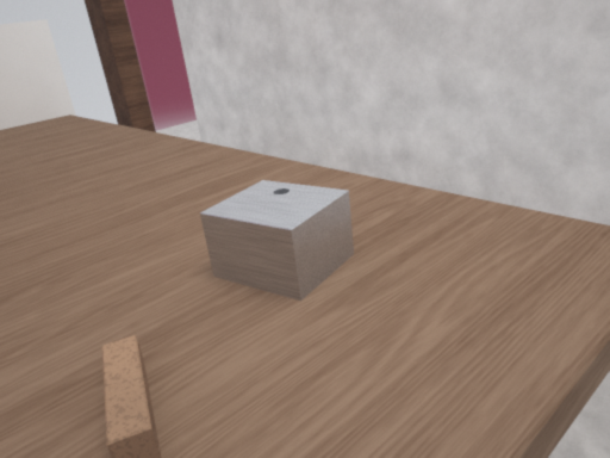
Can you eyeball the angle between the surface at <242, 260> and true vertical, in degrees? 0
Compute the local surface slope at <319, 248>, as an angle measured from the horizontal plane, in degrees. 90
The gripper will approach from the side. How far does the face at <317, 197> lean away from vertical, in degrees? 90
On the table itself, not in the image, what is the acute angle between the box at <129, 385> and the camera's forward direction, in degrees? 20
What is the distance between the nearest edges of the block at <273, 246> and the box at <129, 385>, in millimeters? 85
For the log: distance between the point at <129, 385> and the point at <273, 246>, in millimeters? 114
